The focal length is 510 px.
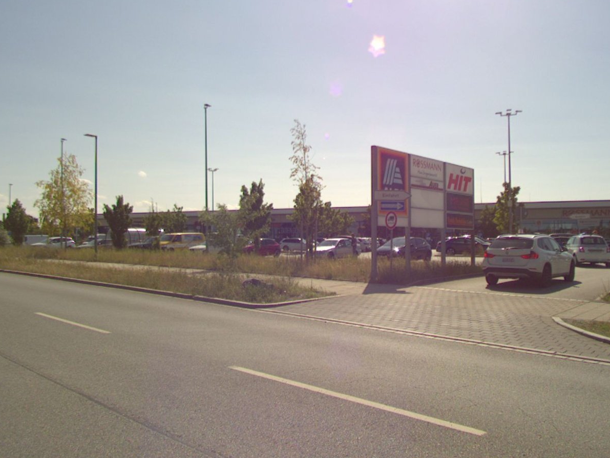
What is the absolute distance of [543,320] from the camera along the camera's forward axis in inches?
373

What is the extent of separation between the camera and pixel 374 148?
17963 millimetres

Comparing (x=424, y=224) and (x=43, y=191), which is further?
(x=43, y=191)

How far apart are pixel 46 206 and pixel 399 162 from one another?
87.8 ft

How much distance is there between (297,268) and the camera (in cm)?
1987

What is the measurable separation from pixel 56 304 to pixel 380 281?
30.0ft

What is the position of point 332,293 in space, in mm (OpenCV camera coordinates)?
(714, 1648, 13479)

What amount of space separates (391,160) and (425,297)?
7.08 meters

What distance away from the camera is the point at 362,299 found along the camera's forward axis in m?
12.6

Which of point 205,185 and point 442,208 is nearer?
point 442,208

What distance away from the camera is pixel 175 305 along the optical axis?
11.8m

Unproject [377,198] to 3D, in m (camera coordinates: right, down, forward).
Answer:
(2.37, -0.97, 16.58)

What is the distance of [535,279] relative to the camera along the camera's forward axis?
14489 mm

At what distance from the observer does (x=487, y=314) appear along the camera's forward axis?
10.2 metres

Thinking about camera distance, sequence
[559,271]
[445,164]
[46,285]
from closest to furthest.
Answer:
[559,271] < [46,285] < [445,164]

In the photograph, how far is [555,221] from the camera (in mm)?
72640

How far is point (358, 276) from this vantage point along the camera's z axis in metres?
18.9

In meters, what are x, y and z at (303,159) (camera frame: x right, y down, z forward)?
(-0.05, -2.93, 21.95)

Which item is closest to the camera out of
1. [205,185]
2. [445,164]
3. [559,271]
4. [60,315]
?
[60,315]

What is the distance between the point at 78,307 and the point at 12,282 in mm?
8378

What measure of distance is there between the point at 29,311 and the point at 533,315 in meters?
10.1

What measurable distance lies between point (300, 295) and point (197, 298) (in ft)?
8.55

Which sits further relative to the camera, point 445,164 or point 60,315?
point 445,164
